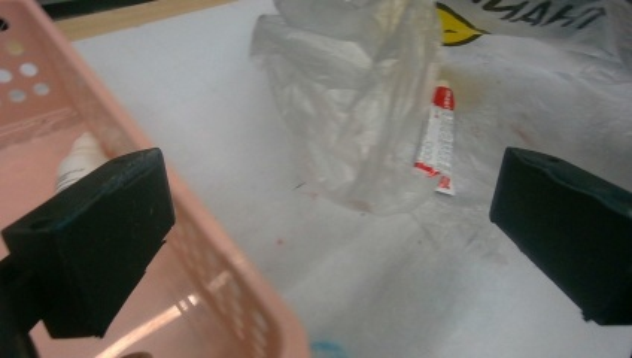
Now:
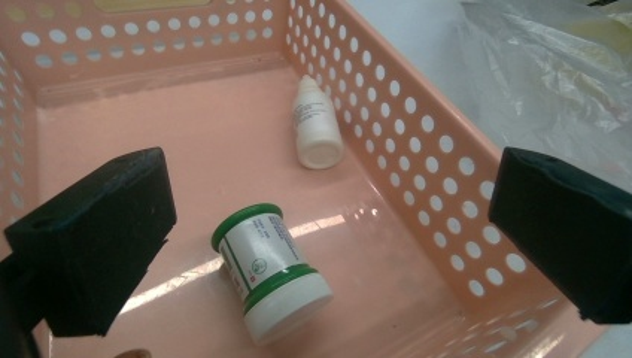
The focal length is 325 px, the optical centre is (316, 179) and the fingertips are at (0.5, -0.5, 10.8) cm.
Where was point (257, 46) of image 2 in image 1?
[34, 107]
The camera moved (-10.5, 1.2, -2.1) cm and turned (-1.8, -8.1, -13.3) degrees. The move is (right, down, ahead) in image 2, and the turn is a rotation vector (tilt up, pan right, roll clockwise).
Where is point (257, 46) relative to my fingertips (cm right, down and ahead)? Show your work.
Match in image 1: (34, 107)
Lens distortion: small
Without the rotation = (34, 107) rotated by (1.8, 8.1, 13.3) degrees = (126, 51)
Parallax in x = 126 - 257 = -131 px
Pixels from centre = 126 - 316 = -190 px
Depth = (focal length * move right - pixels from centre * move ahead) / parallax = (325 * (-10.5) - (-190) * (-2.1)) / (-131) = (-3412.5 - 399) / (-131) = -3811.5 / (-131) = 29.1 cm
Right of the camera = (x - centre x) * depth / focal length = (257 - 316) * 29.1 / 325 = -5.3 cm
Down from the camera = (y - centre y) * depth / focal length = (46 - 179) * 29.1 / 325 = -11.9 cm
Offset = (right, down, depth) - fingertips = (-5.3, -11.9, 29.1) - (0.5, -0.5, 10.8) = (-5.8, -11.4, 18.3) cm
Is that point where the fingertips would close? no
